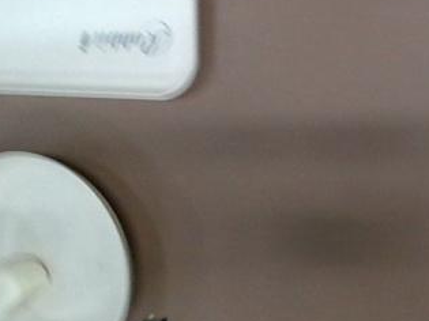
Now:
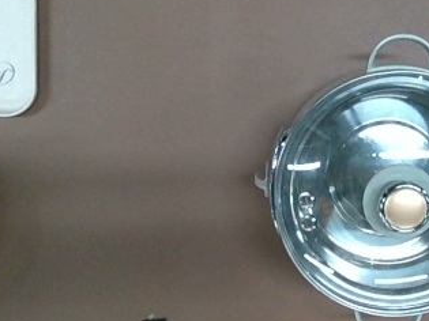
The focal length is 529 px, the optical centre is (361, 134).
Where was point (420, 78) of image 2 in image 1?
out of view
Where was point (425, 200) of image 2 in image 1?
out of view
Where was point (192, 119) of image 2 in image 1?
[419, 102]
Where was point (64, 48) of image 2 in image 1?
out of view
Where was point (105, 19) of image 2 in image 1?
out of view
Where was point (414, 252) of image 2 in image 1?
out of view
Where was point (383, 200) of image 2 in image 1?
out of view
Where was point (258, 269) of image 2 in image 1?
out of view
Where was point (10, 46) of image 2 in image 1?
out of view
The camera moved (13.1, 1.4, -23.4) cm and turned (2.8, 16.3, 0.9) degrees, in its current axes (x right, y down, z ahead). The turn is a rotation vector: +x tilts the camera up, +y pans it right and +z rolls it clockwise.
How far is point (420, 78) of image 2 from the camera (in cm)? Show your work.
Match in image 1: out of view, so can't triangulate
Depth by eye ≈ 51.1 cm
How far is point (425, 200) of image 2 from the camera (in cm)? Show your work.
Match in image 1: out of view, so can't triangulate
Depth by eye ≈ 46.0 cm
